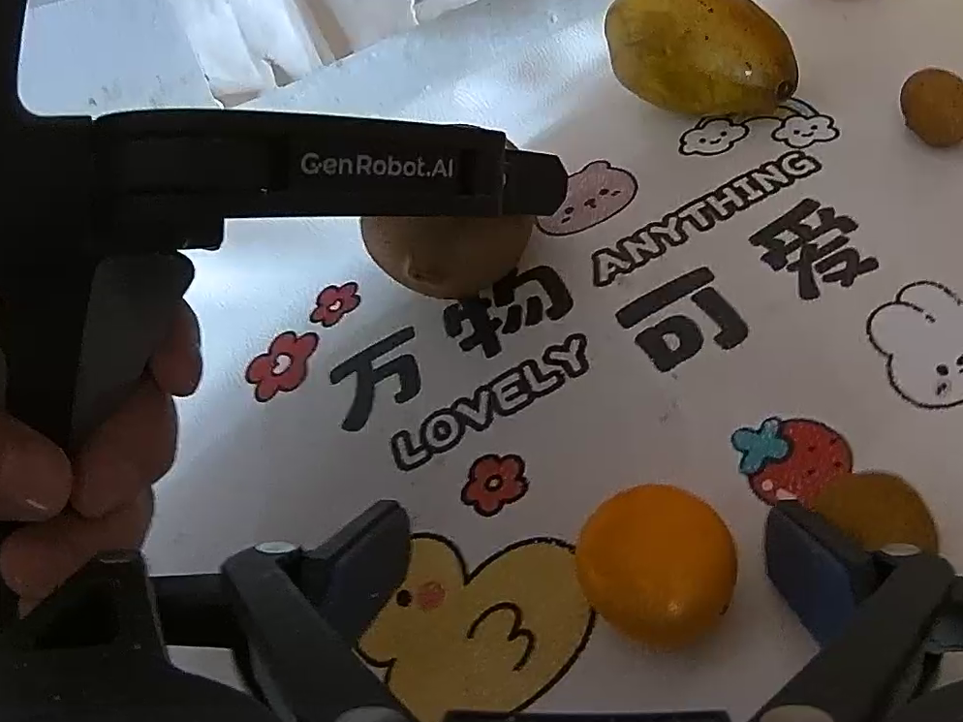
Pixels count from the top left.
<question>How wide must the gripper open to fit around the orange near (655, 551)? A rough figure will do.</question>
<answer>3 cm</answer>
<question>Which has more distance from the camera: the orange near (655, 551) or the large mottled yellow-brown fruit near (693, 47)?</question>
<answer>The large mottled yellow-brown fruit</answer>
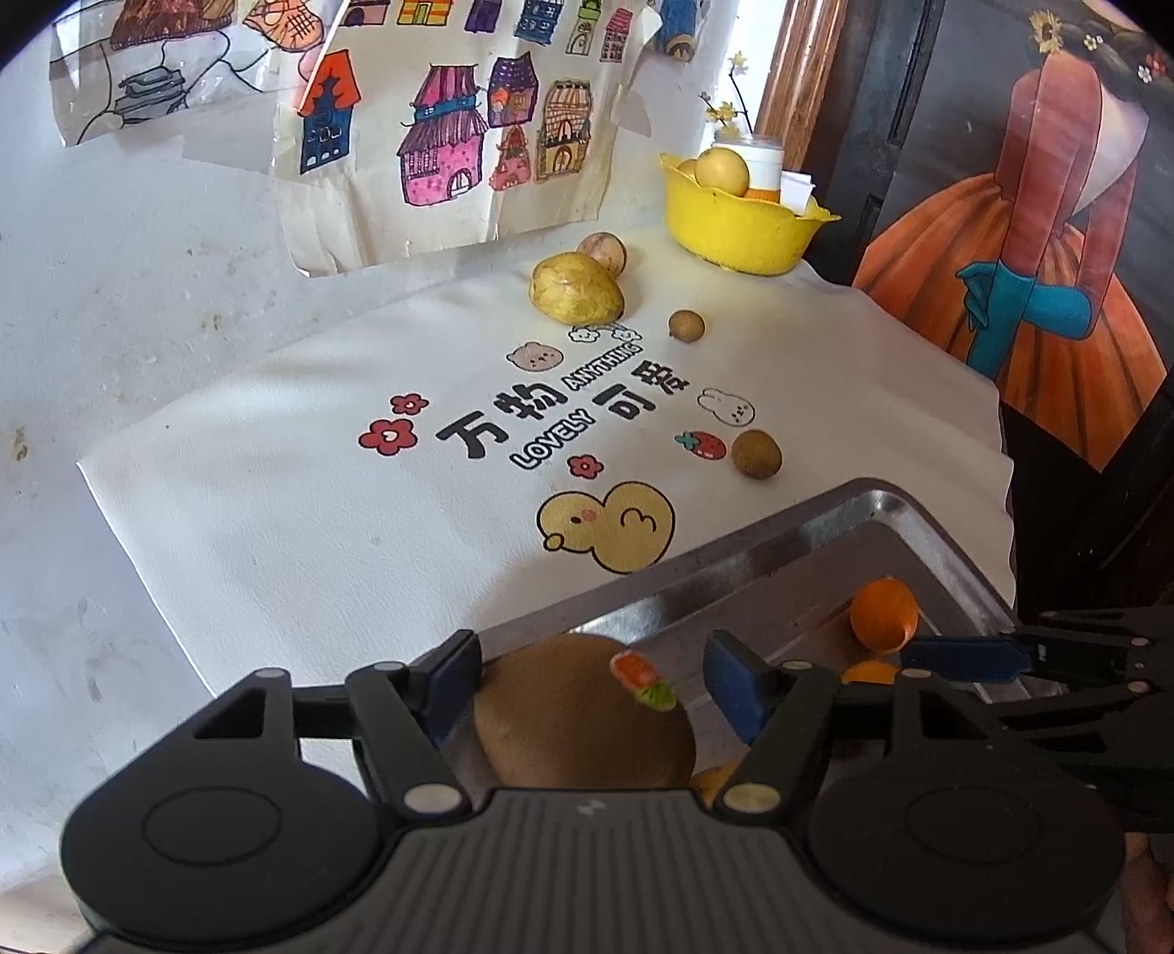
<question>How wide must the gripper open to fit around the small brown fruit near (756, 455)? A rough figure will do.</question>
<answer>3 cm</answer>
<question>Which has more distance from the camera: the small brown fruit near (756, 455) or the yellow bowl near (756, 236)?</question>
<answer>The yellow bowl</answer>
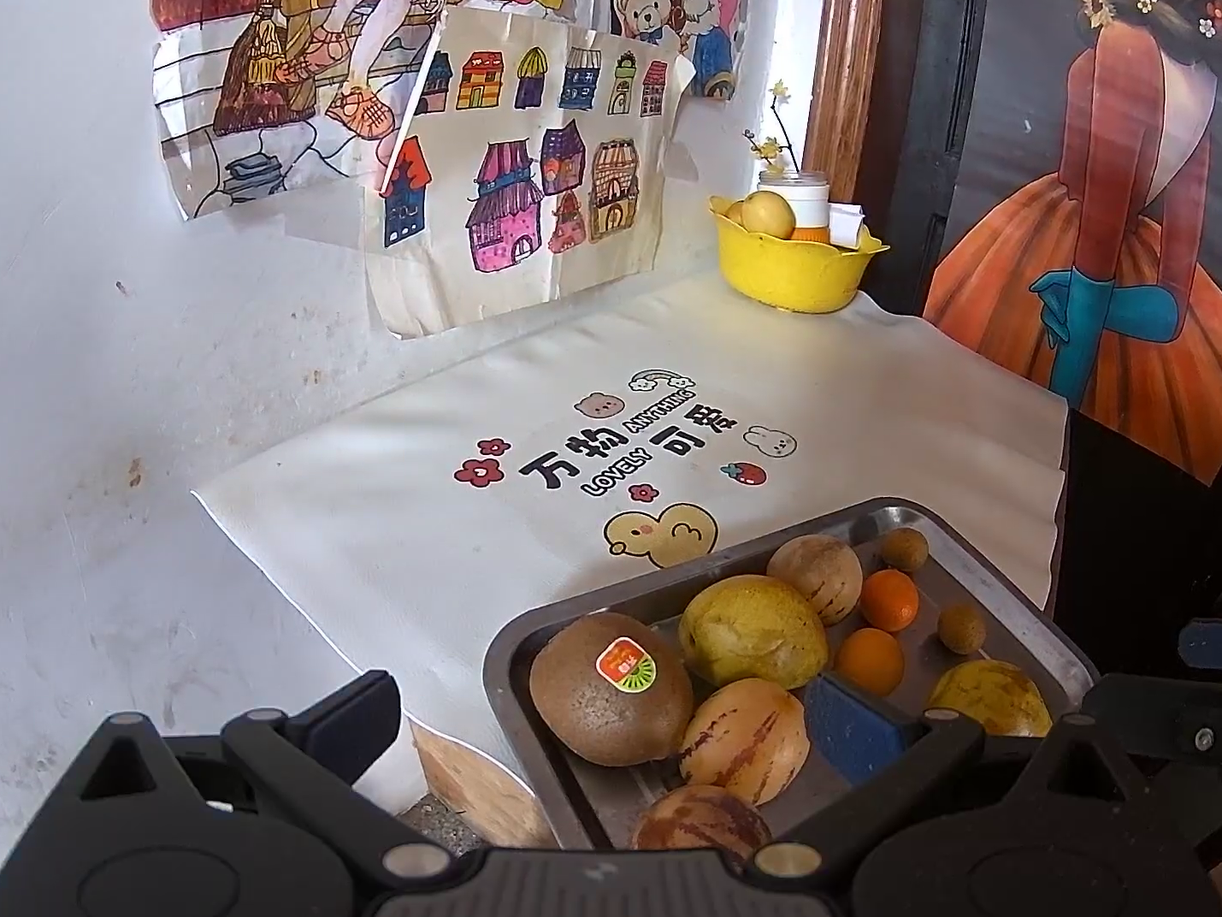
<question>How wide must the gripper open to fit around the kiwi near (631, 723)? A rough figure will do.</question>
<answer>6 cm</answer>
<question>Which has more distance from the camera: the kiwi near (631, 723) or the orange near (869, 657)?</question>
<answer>The orange</answer>
